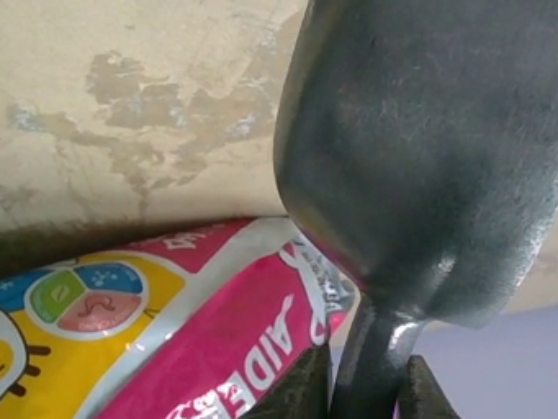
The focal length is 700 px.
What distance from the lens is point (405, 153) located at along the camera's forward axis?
9.1 cm

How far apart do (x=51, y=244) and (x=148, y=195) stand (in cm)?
8.0

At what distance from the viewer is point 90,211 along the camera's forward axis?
437 mm

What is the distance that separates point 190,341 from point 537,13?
33.9 centimetres

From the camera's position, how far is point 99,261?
426 millimetres

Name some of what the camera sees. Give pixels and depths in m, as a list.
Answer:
- metal scoop (455, 92): 0.088 m

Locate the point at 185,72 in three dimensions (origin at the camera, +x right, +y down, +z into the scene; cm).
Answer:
(-4.0, -6.2, 33.5)

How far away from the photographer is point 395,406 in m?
0.11

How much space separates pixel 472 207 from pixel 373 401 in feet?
0.13

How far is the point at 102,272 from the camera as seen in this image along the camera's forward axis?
41.6 cm

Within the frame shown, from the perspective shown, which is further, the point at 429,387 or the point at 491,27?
the point at 429,387

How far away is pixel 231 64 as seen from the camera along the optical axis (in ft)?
1.09

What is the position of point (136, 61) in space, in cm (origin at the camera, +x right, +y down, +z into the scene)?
(-6.0, -6.4, 32.3)

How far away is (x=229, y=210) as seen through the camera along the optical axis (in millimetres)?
468

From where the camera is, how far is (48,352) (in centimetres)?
38.3

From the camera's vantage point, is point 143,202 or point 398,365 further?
point 143,202
